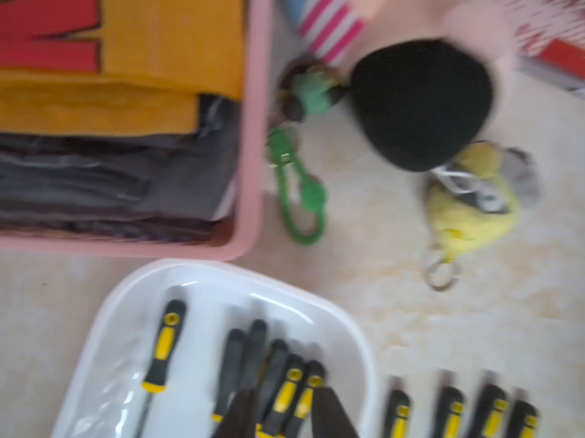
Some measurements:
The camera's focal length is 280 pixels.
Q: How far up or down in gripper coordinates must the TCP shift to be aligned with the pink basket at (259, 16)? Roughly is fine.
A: Shift 12cm up.
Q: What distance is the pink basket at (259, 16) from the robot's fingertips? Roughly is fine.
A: The gap is 17cm.
